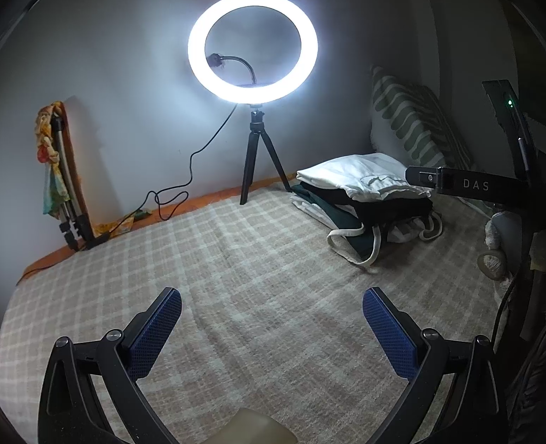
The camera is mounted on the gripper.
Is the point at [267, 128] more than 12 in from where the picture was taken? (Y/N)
Y
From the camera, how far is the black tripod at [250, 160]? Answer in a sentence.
Seen from the camera, the black tripod at [250, 160] lies at a depth of 47.5 cm.
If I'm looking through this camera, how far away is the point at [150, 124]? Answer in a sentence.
The distance between the lens and the point at [150, 124] is 40.6 cm.
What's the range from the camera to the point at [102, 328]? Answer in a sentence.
The point at [102, 328] has a depth from the camera of 19.7 cm.
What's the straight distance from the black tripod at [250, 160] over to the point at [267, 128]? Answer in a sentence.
The black tripod at [250, 160] and the point at [267, 128] are 15.3 cm apart.
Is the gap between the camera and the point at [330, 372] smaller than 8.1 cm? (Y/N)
N
